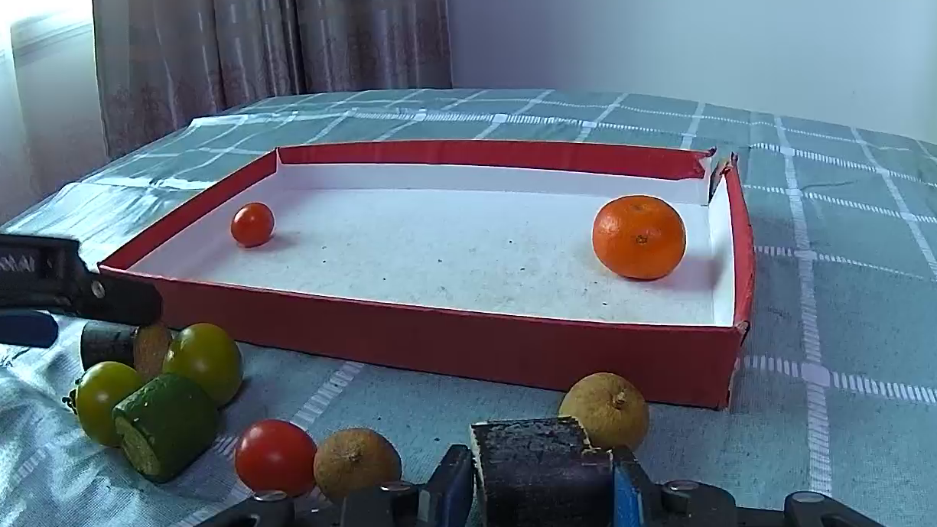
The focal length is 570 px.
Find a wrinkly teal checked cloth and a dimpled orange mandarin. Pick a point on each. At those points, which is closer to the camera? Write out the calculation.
Wrinkly teal checked cloth: at (889, 395), depth ≈ 20.0 cm
Dimpled orange mandarin: at (639, 238), depth ≈ 25.9 cm
Comparison: 20.0 < 25.9
Closer to the camera: wrinkly teal checked cloth
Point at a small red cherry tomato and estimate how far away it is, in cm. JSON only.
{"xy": [252, 224], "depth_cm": 31.4}
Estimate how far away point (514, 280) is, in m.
0.279
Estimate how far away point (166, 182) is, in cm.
46.3
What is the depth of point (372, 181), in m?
0.386
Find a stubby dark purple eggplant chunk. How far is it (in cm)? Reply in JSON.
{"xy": [541, 479], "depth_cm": 12.6}
